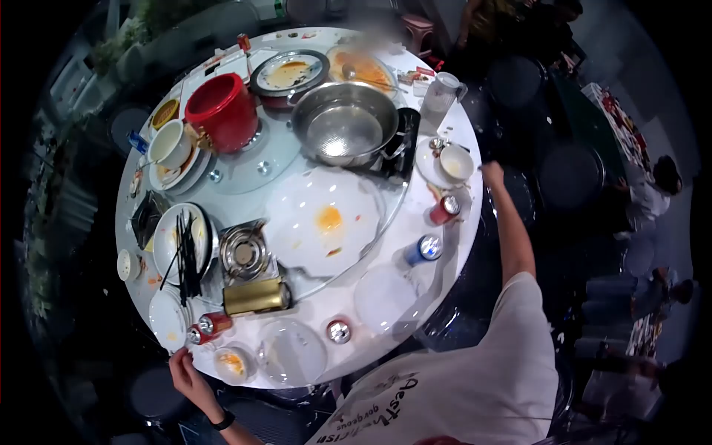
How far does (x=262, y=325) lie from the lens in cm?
58.5

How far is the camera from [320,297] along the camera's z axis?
62.4 cm

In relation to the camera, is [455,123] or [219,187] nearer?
[219,187]

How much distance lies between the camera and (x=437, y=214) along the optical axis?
68.2cm

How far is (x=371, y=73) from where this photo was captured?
2.598 ft

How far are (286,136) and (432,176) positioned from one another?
1.730ft

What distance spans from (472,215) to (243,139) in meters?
0.846

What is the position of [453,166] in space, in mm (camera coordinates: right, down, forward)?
(311, -210, 703)

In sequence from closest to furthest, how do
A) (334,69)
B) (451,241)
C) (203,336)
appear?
(203,336), (451,241), (334,69)

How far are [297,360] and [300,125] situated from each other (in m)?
0.667

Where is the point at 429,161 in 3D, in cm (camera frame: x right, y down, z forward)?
(23.1, -22.8, 72.9)

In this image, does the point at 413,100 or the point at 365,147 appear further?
the point at 413,100

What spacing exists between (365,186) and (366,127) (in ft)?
0.629

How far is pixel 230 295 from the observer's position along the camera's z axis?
51.3cm

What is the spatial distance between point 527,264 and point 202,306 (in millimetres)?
910

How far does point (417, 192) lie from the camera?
71.0 centimetres

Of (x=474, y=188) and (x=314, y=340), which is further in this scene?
(x=474, y=188)

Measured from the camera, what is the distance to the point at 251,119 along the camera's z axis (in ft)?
2.070

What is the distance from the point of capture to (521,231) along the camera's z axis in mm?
363

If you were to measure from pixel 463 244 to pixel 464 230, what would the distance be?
0.045 metres

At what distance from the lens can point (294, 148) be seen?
28.55 inches

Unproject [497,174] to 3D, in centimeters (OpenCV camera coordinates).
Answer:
(34.5, -13.7, 49.2)

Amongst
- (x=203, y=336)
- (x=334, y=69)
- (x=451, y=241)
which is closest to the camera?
(x=203, y=336)
